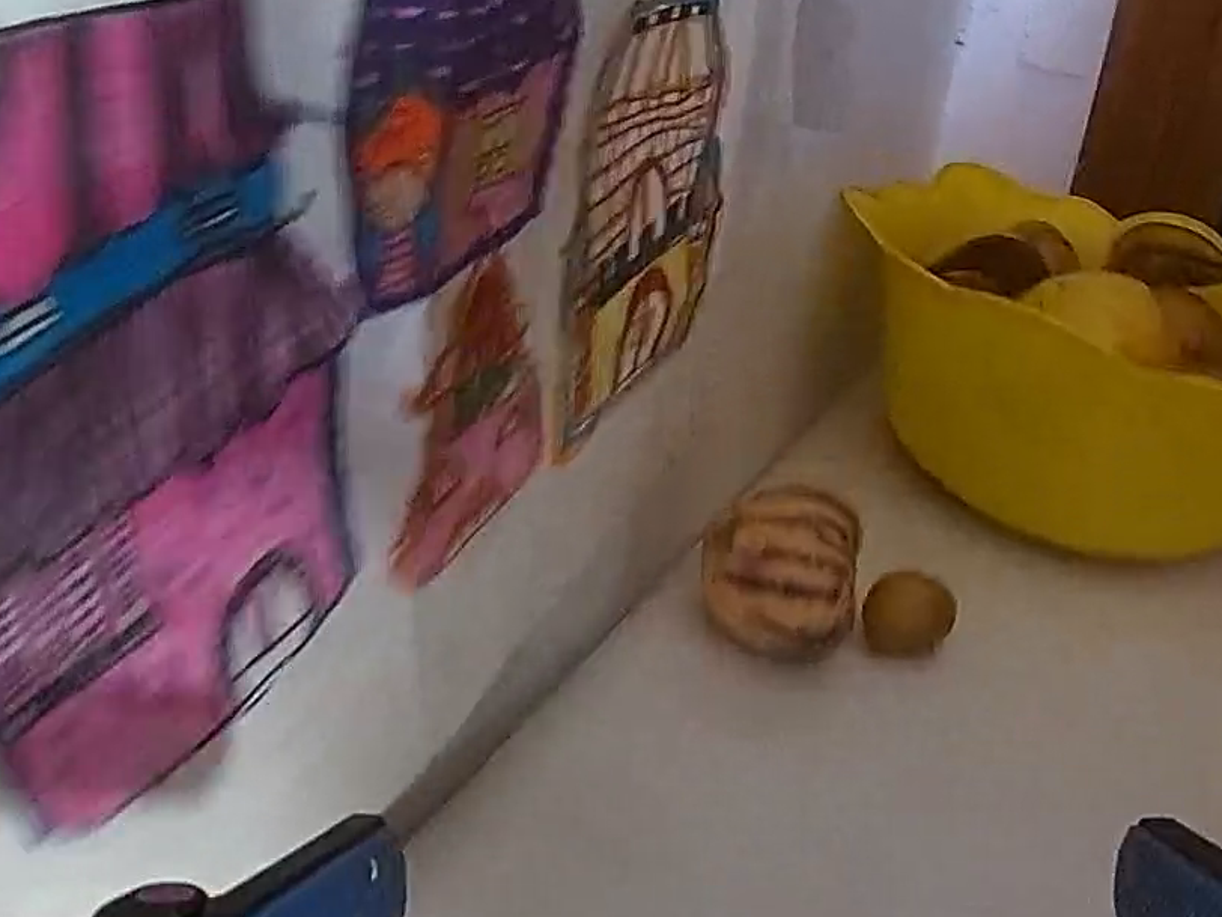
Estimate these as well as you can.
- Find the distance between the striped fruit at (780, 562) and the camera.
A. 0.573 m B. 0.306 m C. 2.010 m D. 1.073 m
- B
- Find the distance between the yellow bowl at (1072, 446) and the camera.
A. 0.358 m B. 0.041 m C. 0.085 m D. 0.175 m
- A
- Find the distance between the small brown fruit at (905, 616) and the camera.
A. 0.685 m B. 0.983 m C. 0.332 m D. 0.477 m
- C
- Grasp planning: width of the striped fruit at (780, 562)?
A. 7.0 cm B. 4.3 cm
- B
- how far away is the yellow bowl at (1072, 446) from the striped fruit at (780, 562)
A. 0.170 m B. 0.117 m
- B
